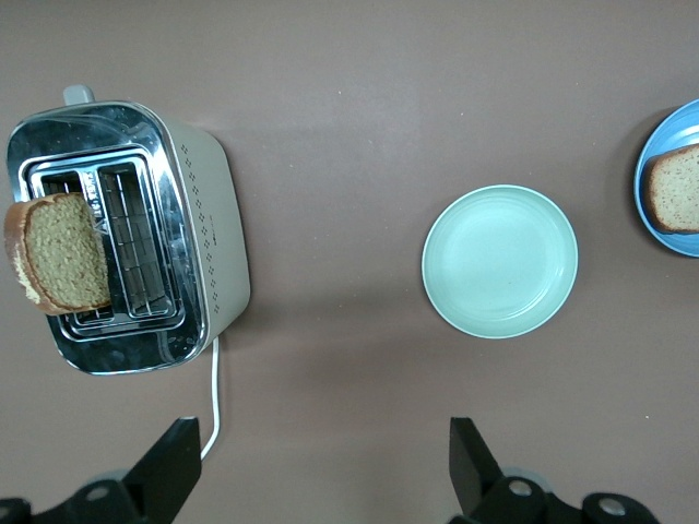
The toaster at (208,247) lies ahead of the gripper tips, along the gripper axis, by 0.259 m.
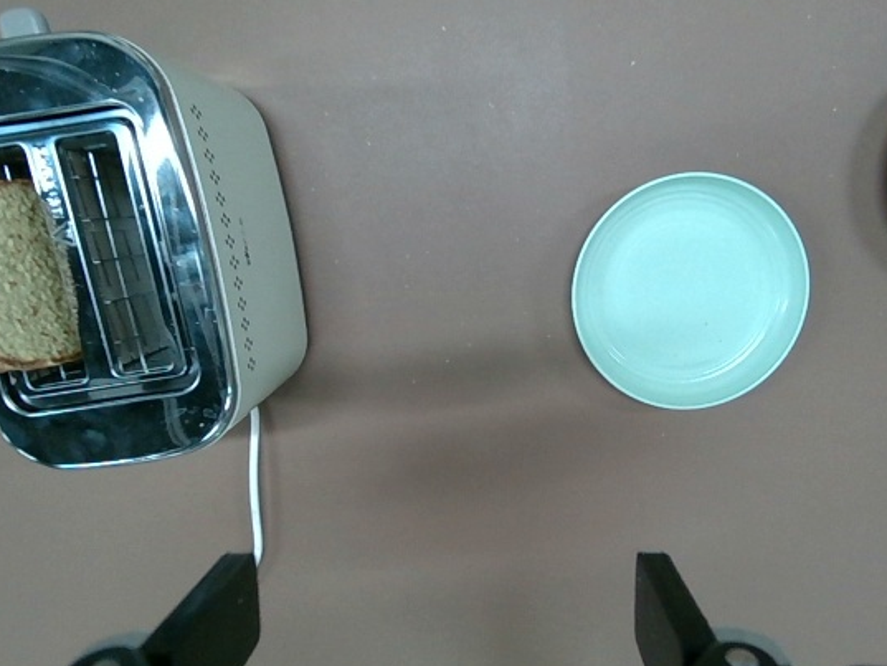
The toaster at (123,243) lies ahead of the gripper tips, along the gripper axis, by 0.244 m.
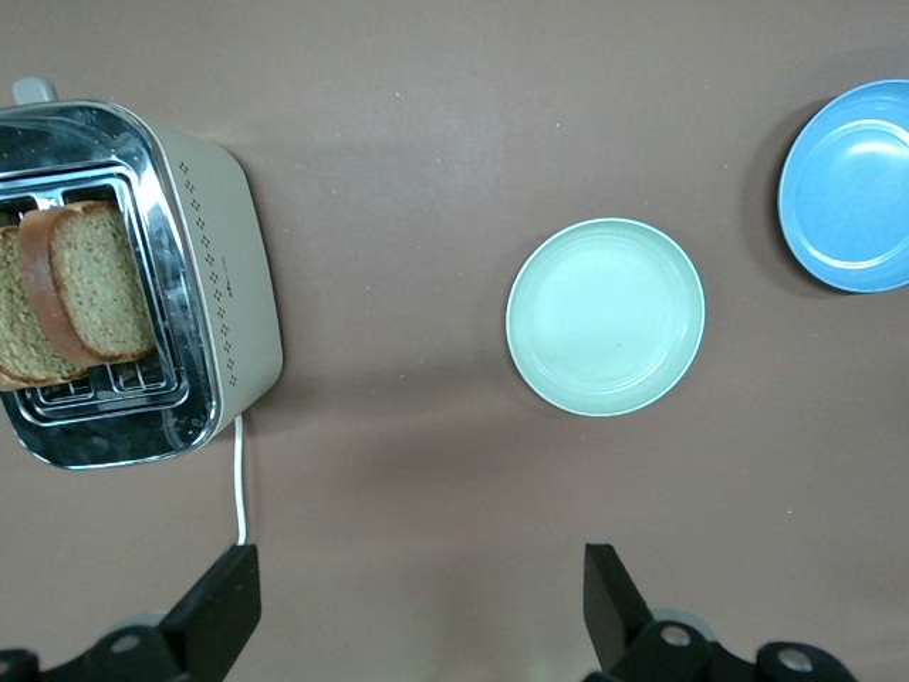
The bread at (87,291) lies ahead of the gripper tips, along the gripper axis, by 0.186 m.
